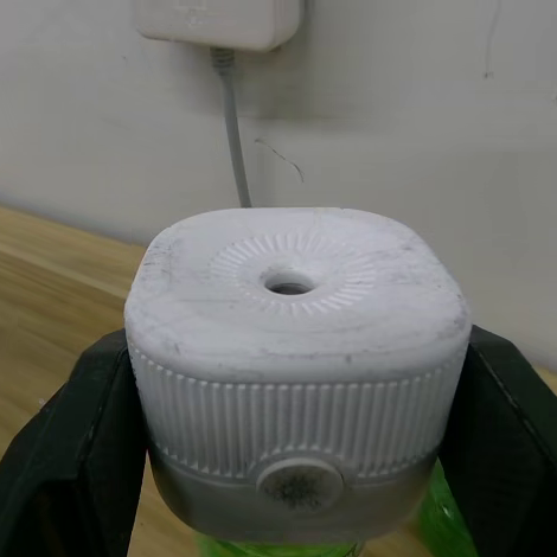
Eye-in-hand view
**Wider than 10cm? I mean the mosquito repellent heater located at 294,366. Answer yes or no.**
No

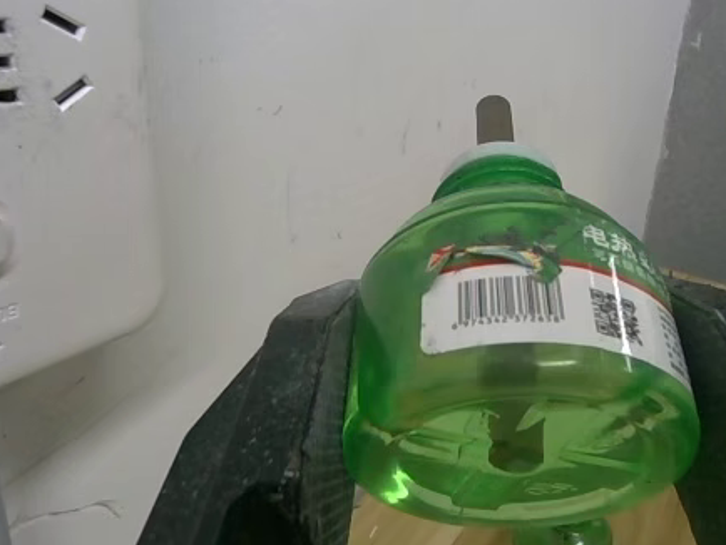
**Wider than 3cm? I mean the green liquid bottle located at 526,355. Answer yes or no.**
Yes

